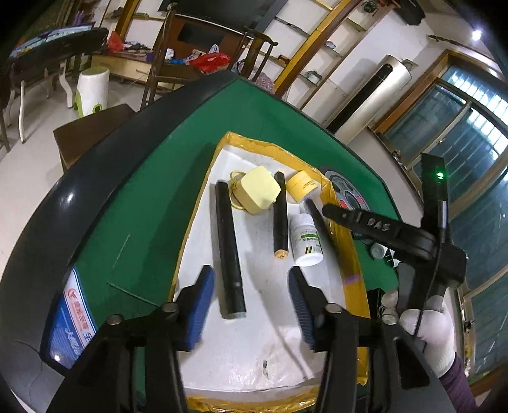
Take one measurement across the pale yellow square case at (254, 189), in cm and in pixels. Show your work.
True size ≈ 5.3 cm
Endpoints: (250, 169), (259, 213)
Size in the image = sqrt((259 - 250)^2 + (213 - 169)^2) = 45 px
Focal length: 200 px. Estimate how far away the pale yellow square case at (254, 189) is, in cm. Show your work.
Distance from the camera = focal length * true size / size in the image = 200 * 5.3 / 45 = 23.6 cm
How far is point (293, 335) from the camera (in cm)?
16.1
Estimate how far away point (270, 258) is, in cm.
20.1
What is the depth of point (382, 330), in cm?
5.9
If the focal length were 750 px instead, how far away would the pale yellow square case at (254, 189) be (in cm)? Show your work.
Distance from the camera = focal length * true size / size in the image = 750 * 5.3 / 45 = 88.3 cm
